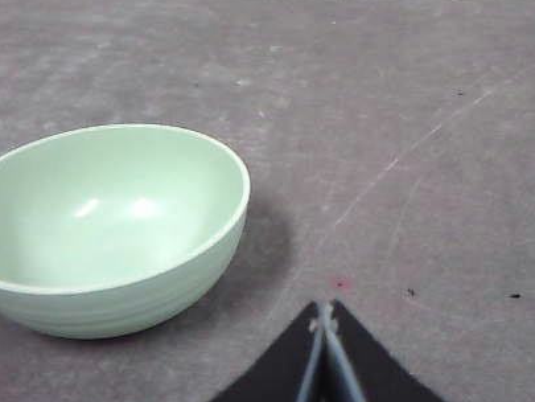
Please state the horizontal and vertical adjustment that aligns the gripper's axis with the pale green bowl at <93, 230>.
left by 12.8 centimetres / down by 6.2 centimetres
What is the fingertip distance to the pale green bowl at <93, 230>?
23.5 centimetres
